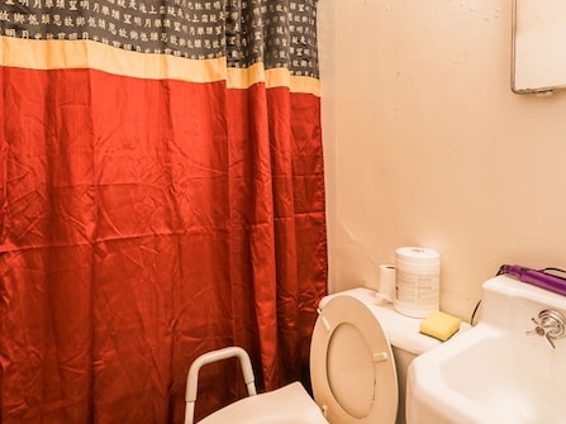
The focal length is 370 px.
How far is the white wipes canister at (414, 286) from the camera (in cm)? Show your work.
Opposite edges: (418, 247), (416, 318)
Actual size ≈ 19.9 cm
Size in the image = √((418 - 416)² + (318 - 247)²) = 71 px
Distance = focal length · actual size / size in the image = 370 · 19.9 / 71 = 103.7 cm
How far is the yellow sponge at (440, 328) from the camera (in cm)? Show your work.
Opposite edges: (423, 319), (456, 332)
Actual size ≈ 9.2 cm
Size in the image = √((456 - 423)² + (332 - 319)²) = 35 px
Distance = focal length · actual size / size in the image = 370 · 9.2 / 35 = 97.3 cm
